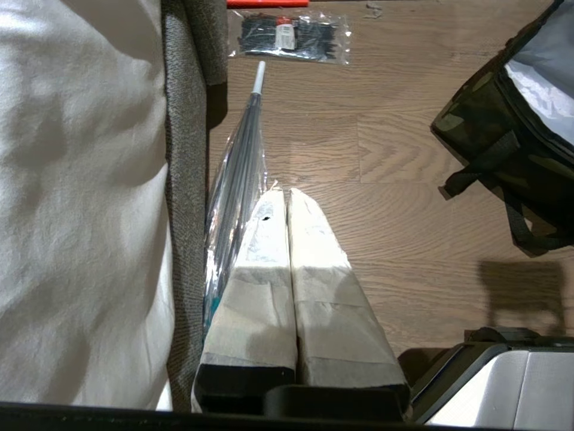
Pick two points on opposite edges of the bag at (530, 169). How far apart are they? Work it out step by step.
Real span ~ 32.9 cm
Opposite edges: (530, 23), (530, 249)
Span in pixels = 249 - 23 = 226 px
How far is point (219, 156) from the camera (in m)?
0.621
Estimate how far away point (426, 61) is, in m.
0.654
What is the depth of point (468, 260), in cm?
59.7
